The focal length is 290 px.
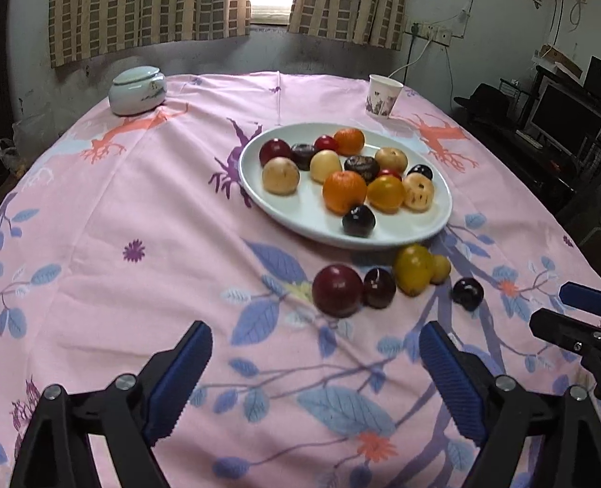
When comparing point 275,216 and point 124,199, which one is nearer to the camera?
point 275,216

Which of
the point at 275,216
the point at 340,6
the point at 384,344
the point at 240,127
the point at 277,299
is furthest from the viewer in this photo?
the point at 340,6

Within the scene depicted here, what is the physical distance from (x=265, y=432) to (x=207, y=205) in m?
0.231

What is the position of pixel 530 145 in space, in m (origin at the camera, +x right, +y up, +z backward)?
(0.936, 0.406, -0.856)

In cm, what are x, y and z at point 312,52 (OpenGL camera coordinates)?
(4.0, 81.1, -103.8)

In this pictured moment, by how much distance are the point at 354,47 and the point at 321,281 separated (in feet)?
3.996

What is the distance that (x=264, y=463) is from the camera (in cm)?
13.6

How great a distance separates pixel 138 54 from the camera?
0.895 meters

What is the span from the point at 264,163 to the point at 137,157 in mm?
202

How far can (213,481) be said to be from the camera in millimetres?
121

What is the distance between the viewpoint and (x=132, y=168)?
34.5 centimetres

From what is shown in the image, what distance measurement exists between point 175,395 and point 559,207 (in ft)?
3.775

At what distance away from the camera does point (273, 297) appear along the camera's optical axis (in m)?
0.231

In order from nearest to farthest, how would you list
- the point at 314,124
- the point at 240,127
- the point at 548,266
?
1. the point at 548,266
2. the point at 314,124
3. the point at 240,127

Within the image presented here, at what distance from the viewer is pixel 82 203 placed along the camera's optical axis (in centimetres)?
28.6

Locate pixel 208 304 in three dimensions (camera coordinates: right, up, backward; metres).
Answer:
(-0.073, -0.048, -0.220)

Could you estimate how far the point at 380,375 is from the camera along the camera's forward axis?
0.620ft

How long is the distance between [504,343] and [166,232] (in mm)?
348

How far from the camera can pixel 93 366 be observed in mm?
164

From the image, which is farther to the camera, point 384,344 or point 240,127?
point 240,127

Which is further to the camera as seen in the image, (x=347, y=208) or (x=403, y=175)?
(x=403, y=175)

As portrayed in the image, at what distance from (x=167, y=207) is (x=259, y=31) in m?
1.051

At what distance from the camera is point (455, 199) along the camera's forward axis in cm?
35.5
